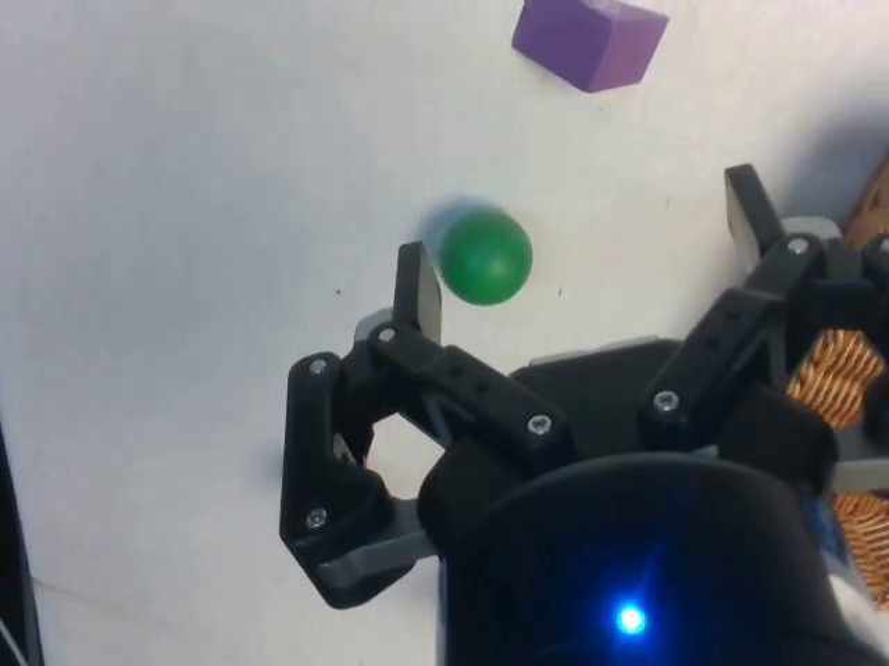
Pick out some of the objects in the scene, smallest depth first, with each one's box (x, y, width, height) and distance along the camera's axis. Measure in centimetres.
1. purple block: [513, 0, 155, 93], 32.5 cm
2. green ball: [439, 210, 93, 95], 37.5 cm
3. brown wicker basket: [788, 158, 101, 452], 45.1 cm

